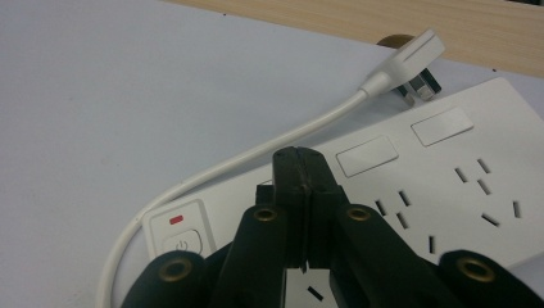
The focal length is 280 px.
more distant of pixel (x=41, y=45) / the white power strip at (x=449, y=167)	Pixel (x=41, y=45).
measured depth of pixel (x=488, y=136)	14.2cm.
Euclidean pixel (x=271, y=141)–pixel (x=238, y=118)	4.0cm.
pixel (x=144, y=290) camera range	5.2cm.
